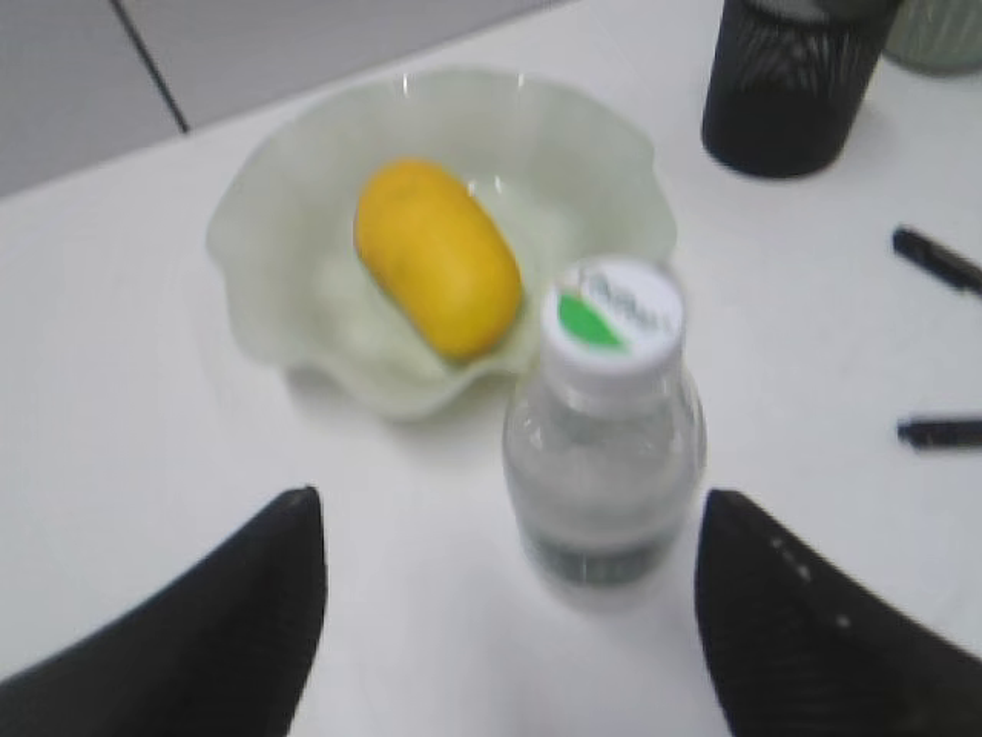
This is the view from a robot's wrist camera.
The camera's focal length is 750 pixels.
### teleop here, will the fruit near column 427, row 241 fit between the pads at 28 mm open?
no

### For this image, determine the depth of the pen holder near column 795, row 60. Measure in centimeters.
35.1 cm

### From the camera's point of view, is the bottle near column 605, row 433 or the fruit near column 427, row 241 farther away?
the fruit

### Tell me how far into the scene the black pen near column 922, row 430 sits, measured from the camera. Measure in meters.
0.314 m

